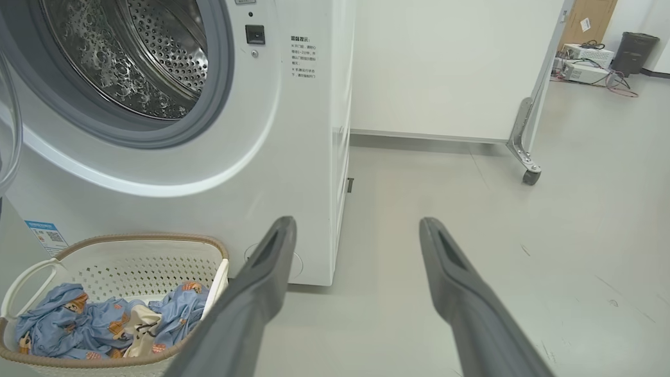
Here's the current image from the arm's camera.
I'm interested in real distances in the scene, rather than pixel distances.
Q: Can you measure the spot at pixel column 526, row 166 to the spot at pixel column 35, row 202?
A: about 116.4 cm
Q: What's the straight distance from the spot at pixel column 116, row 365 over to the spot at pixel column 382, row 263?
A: about 47.5 cm
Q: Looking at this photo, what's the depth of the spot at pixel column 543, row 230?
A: about 77.4 cm
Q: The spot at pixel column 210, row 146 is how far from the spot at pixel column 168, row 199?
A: about 11.8 cm
